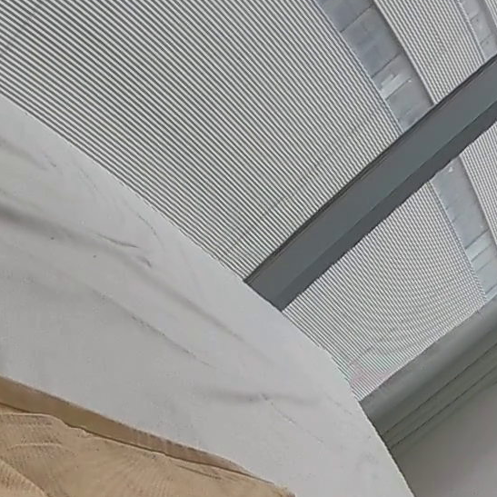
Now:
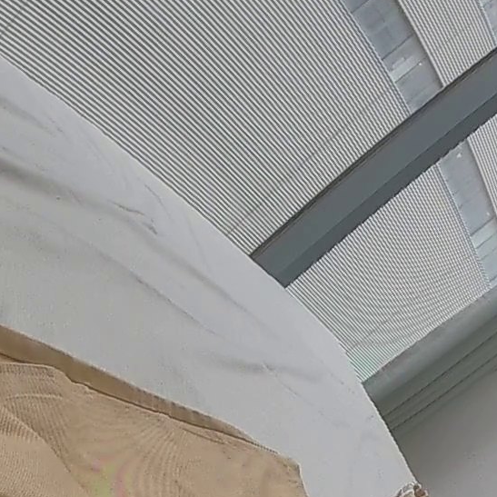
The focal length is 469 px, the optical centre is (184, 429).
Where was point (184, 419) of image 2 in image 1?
[180, 456]
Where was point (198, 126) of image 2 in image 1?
[190, 155]
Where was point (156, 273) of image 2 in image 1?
[151, 308]
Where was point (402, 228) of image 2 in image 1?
[394, 248]
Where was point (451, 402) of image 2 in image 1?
[449, 418]
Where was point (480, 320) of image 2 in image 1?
[475, 336]
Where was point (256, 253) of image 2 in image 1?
[252, 277]
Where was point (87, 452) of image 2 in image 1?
[85, 496]
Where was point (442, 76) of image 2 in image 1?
[431, 94]
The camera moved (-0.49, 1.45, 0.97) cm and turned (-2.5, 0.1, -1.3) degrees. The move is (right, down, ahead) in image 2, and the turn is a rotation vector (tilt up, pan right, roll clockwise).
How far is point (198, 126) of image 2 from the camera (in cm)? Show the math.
In image 1: (190, 155)
Lens distortion: too large to triangulate
Depth ~ 110.6 cm
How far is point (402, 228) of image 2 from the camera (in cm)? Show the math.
In image 1: (394, 248)
Lens distortion: too large to triangulate
Depth ~ 137.6 cm
